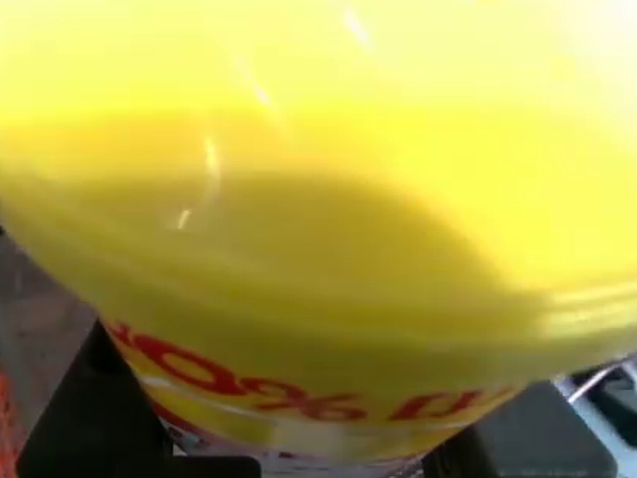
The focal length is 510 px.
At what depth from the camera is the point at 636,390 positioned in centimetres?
210.3

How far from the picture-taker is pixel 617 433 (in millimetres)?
2166

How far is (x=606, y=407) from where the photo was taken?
2.18 metres

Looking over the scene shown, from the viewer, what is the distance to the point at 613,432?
2.16 m

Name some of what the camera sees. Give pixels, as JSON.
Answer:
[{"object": "chips can", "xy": [331, 143]}]
